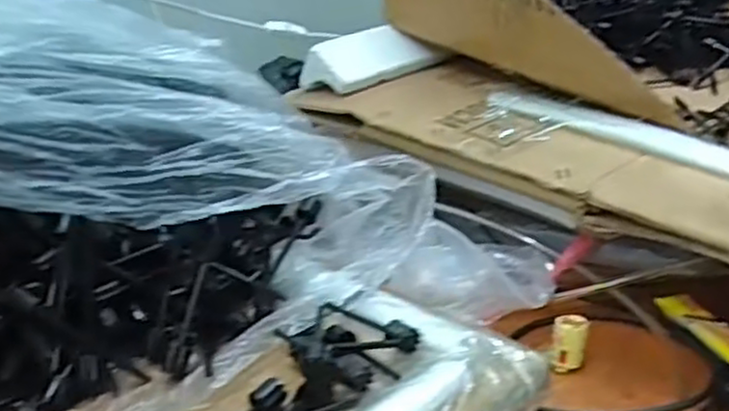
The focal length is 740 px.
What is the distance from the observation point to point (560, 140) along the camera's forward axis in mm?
692

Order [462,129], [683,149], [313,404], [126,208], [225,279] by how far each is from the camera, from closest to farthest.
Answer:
[313,404], [126,208], [225,279], [683,149], [462,129]

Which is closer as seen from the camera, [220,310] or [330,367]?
[330,367]

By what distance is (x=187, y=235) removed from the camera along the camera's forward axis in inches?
17.95

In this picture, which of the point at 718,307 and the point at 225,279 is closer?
the point at 225,279

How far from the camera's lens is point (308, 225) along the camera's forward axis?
0.490 metres

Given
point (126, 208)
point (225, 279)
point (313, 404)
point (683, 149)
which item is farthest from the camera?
point (683, 149)

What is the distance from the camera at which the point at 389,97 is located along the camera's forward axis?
813 mm

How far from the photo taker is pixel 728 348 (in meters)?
0.581

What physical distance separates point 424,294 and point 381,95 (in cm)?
26.8

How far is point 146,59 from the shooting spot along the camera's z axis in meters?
0.480

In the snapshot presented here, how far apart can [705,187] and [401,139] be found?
29.2cm

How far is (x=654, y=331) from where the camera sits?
0.615m

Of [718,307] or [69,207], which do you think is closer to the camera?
[69,207]

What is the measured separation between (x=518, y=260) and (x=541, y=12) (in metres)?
0.256

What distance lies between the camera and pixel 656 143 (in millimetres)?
656

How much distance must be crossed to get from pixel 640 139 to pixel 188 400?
0.472 meters

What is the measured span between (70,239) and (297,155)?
0.138m

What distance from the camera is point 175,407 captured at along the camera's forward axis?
0.378 meters

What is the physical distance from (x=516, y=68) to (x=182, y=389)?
535mm

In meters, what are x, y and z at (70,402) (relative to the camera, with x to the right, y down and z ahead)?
(-0.157, 0.105, 0.394)

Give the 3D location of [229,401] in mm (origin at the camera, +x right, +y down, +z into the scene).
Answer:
(-70, 103, 386)

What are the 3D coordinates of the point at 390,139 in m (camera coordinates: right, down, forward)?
(0.027, -0.069, 0.771)
